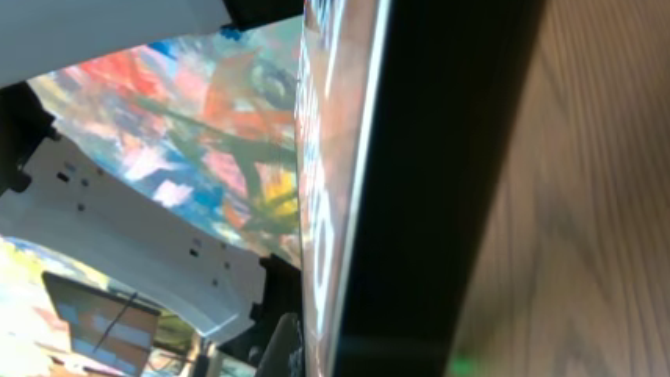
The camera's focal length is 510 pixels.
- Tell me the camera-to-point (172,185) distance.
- 132.6 cm
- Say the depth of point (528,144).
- 40.1 cm
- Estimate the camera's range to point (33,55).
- 22.9 cm
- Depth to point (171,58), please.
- 96.6 cm
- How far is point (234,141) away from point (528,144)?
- 84.1 cm
